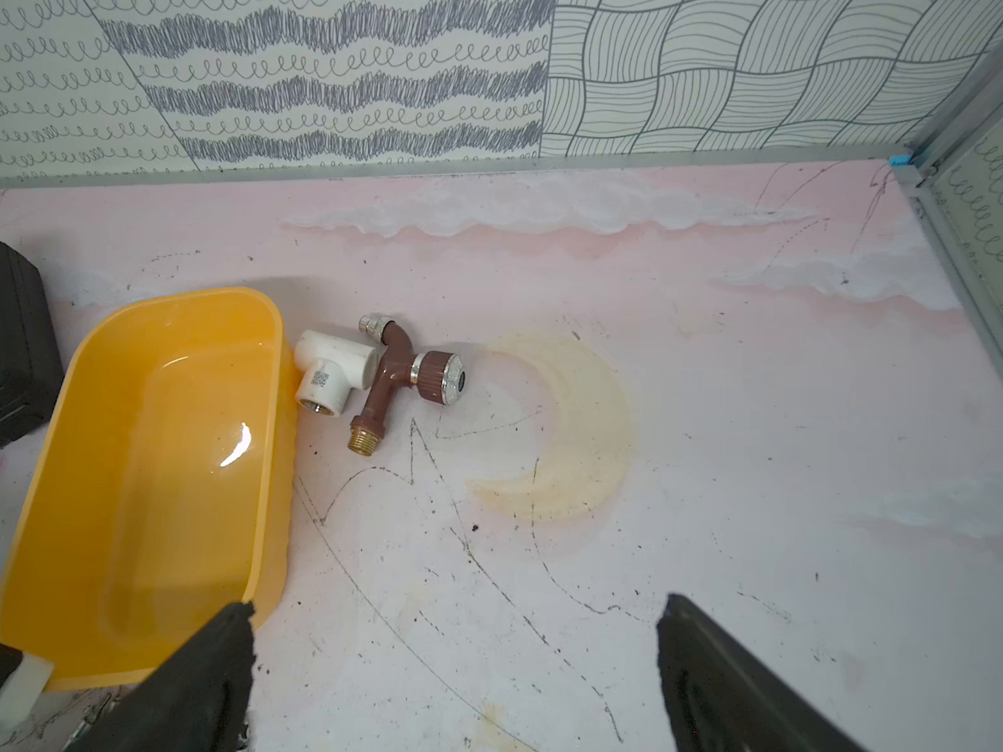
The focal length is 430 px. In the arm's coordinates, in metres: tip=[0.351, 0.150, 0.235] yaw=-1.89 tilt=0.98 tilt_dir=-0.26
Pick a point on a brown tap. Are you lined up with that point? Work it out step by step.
Brown tap: at (432, 369)
Spot straight below the gripper: (480, 632)
Offset right in the picture: about -0.030 m
Offset up in the picture: about 0.162 m
Picture right, in the arm's axes = (cos(yaw), sin(yaw)) = (cos(-1.89), sin(-1.89)) = (-0.314, -0.949)
Picture up, in the arm's axes = (-sin(yaw), cos(yaw)) = (0.949, -0.314)
Move = offset right * picture right + offset up * picture up = -0.030 * (-0.314, -0.949) + 0.162 * (0.949, -0.314) = (0.163, -0.022) m
New position = tip + move = (0.351, 0.150) + (0.163, -0.022) = (0.514, 0.128) m
Distance to move = sqrt(0.163^2 + (-0.022)^2) = 0.164 m
Lined up (within 0.02 m)? 0.164 >= 0.02, so no
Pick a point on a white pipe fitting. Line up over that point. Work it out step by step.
White pipe fitting: at (338, 364)
Spot straight below the gripper: (480, 632)
Offset right in the picture: about -0.106 m
Offset up in the picture: about 0.172 m
Picture right, in the arm's axes = (cos(yaw), sin(yaw)) = (cos(-1.89), sin(-1.89)) = (-0.314, -0.949)
Picture up, in the arm's axes = (-sin(yaw), cos(yaw)) = (0.949, -0.314)
Move = offset right * picture right + offset up * picture up = -0.106 * (-0.314, -0.949) + 0.172 * (0.949, -0.314) = (0.197, 0.047) m
New position = tip + move = (0.351, 0.150) + (0.197, 0.047) = (0.548, 0.197) m
Distance to move = sqrt(0.197^2 + 0.047^2) = 0.203 m
Lined up to begin with (within 0.02 m)? 0.203 >= 0.02, so no
